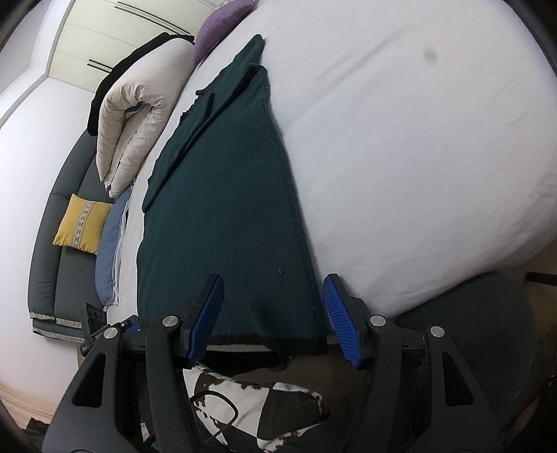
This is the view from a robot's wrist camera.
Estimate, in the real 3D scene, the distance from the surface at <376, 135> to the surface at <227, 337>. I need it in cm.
18.5 centimeters

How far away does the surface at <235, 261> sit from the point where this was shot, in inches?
6.9 inches

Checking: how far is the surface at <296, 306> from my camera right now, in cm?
13.0 centimeters

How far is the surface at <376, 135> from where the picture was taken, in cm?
12.2 centimeters

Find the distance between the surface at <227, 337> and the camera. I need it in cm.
15.4 centimeters

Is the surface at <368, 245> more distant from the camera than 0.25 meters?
no

